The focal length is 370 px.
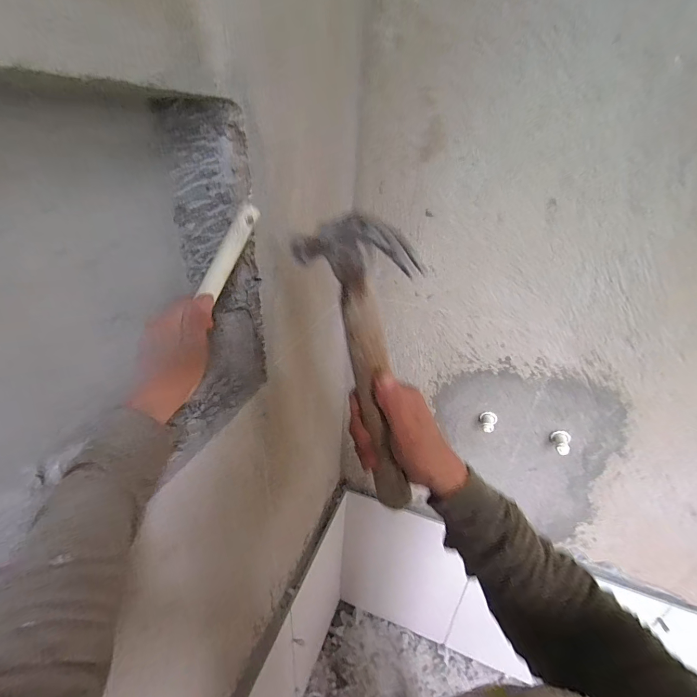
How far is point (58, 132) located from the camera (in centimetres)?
29.8

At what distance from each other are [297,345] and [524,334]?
1.407ft

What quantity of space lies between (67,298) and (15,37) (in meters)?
0.198

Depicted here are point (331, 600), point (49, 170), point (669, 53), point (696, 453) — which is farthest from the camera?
point (331, 600)

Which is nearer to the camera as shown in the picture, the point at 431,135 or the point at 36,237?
the point at 36,237

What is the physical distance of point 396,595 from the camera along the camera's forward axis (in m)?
1.358

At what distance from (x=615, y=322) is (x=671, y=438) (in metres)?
0.272

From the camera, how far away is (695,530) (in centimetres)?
77.3

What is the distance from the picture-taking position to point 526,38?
52.0 centimetres

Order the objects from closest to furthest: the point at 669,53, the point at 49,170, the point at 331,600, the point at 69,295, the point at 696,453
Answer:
the point at 49,170, the point at 69,295, the point at 669,53, the point at 696,453, the point at 331,600

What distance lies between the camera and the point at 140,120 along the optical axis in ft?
1.198

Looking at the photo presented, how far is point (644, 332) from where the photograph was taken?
0.629 m

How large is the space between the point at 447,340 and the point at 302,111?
0.484m

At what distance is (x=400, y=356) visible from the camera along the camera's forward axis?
834 mm

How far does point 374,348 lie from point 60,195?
294 millimetres

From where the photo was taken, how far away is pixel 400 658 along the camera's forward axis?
4.008 ft

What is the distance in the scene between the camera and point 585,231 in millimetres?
596

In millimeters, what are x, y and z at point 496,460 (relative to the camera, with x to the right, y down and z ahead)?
(338, 255, 848)

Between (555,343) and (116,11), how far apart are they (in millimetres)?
727

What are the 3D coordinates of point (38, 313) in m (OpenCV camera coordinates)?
(-0.262, -0.029, 0.314)

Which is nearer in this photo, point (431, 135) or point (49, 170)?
point (49, 170)

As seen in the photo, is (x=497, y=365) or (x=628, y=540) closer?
(x=497, y=365)

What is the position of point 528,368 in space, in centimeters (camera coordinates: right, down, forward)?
(35.3, 3.8, 72.7)
